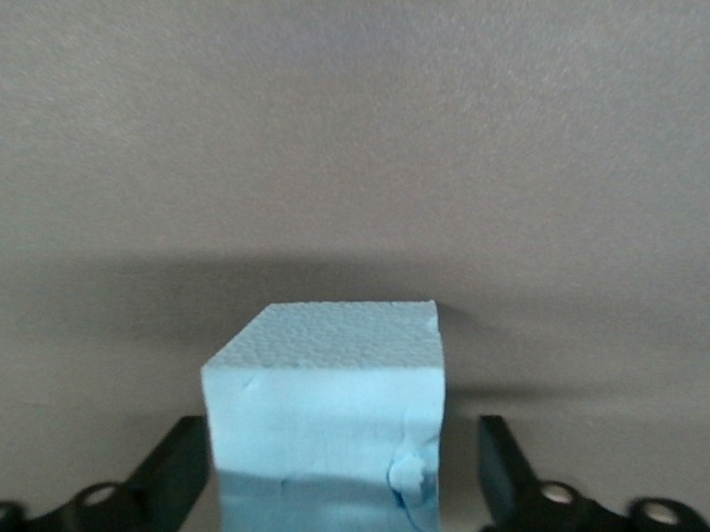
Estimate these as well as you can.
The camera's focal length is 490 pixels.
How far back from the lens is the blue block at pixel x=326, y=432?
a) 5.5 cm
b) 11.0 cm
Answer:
b)
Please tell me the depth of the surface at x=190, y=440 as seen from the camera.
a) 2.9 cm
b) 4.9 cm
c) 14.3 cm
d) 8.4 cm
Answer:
c)
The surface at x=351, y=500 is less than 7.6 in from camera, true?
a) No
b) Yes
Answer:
b)
